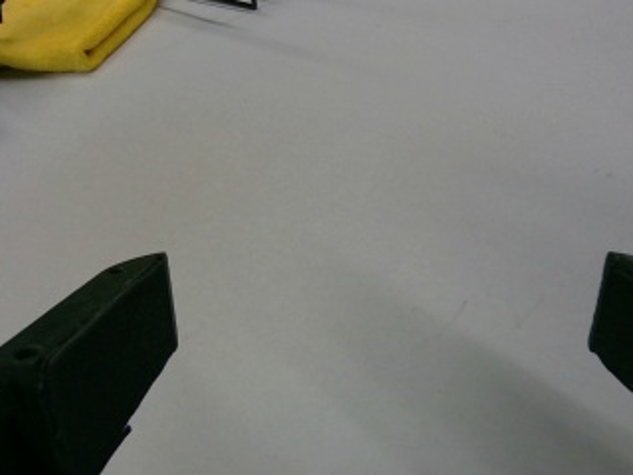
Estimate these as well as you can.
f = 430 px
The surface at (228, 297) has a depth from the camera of 17.9 cm.
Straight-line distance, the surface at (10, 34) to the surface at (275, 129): 30.2 cm.
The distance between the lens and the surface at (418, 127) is 20.8 cm.
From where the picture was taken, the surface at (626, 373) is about 7.9 cm away.
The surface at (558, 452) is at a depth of 11.3 cm.
